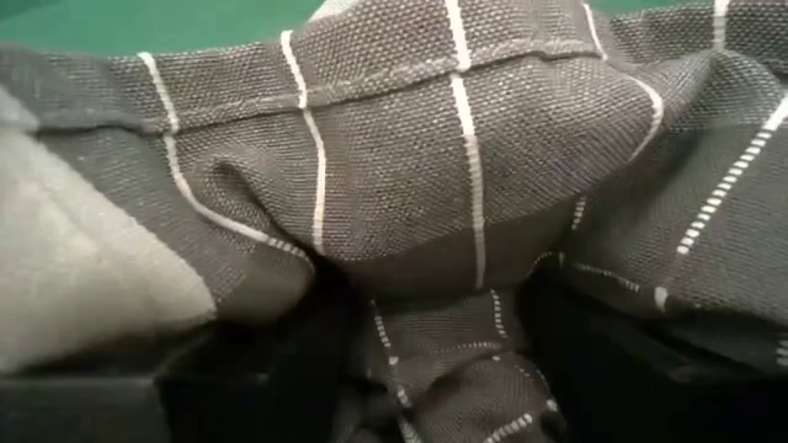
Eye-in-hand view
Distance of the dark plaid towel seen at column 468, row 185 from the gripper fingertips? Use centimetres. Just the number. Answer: 4.9
